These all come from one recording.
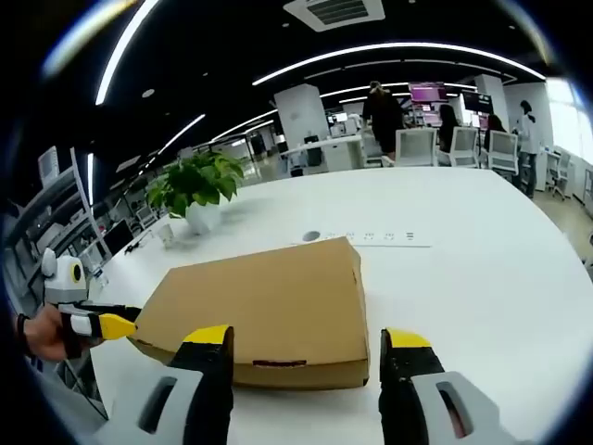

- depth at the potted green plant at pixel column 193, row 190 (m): 0.547
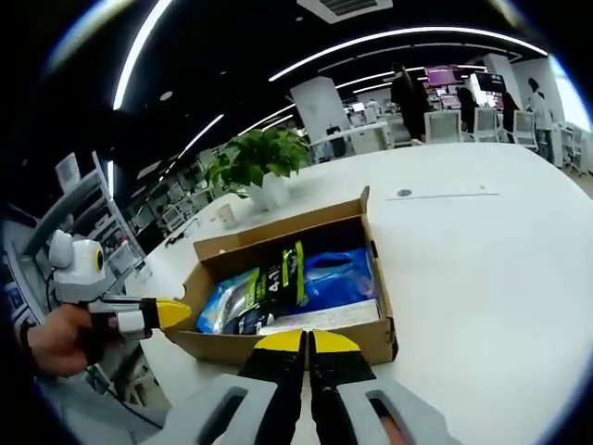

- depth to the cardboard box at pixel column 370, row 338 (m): 0.126
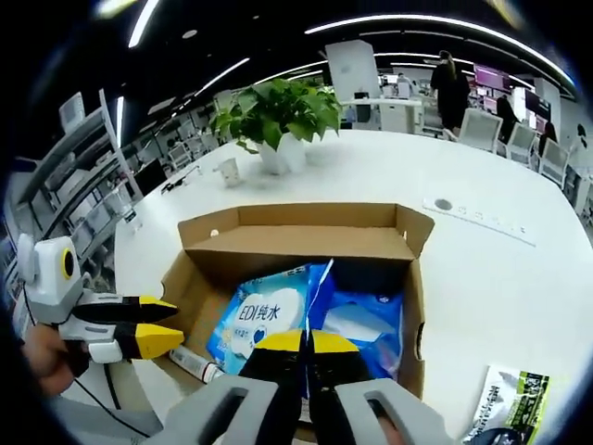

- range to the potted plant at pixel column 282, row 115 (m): 0.426
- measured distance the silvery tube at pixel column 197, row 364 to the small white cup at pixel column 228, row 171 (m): 0.566
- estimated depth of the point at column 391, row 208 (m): 0.287
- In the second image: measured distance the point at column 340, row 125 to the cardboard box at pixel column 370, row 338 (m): 5.705
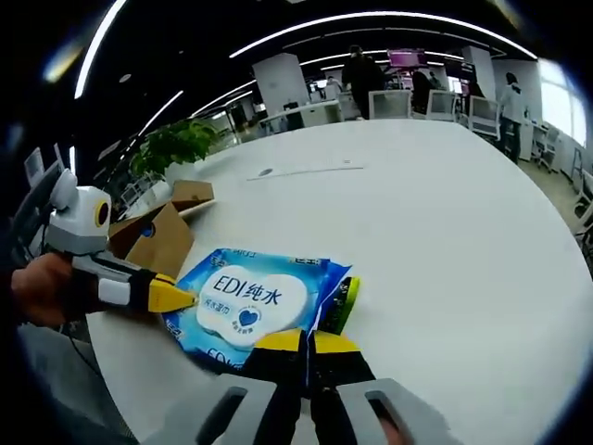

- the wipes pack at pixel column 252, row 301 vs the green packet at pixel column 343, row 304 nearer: wipes pack
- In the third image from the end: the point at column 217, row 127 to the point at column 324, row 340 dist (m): 6.517
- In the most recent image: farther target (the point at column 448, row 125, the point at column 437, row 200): point at column 448, row 125
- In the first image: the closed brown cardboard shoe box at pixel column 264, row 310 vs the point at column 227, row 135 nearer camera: closed brown cardboard shoe box at pixel column 264, row 310
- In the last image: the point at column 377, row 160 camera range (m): 0.385
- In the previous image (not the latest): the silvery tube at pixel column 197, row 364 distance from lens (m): 0.171
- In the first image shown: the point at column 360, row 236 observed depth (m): 0.394
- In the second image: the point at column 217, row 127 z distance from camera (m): 4.890
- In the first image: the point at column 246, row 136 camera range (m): 5.064
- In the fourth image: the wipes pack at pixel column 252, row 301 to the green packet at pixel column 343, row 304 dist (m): 0.078
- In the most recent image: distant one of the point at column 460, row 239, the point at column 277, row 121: point at column 277, row 121
